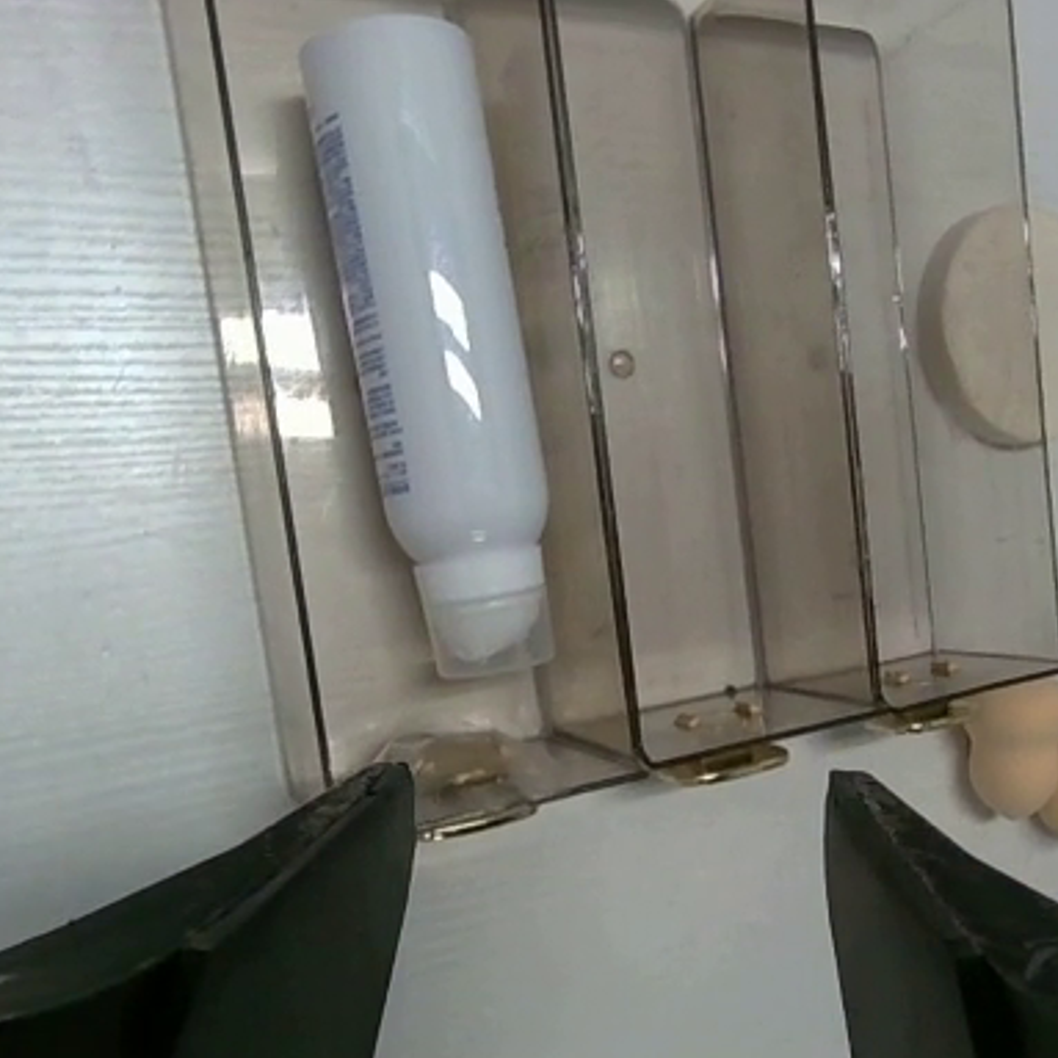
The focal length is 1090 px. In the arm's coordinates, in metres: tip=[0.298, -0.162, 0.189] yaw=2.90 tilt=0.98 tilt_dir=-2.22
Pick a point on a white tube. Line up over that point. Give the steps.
White tube: pixel (393, 100)
Going straight down, the gripper lands at: (321, 722)
Offset right in the image ~ 0.004 m
Offset up in the image ~ 0.149 m
Image right, in the arm's axes = (cos(yaw), sin(yaw)) = (cos(2.90), sin(2.90)) = (-0.971, 0.239)
Image up, in the arm's axes = (-sin(yaw), cos(yaw)) = (-0.239, -0.971)
Move = offset right * image right + offset up * image up = 0.004 * (-0.971, 0.239) + 0.149 * (-0.239, -0.971) = (-0.039, -0.144) m
Target = tip + move = (0.298, -0.162) + (-0.039, -0.144) = (0.259, -0.306) m
Distance to move = sqrt((-0.039)**2 + (-0.144)**2) = 0.149 m
Already lined up (within 0.02 m)? 0.149 >= 0.02, so no
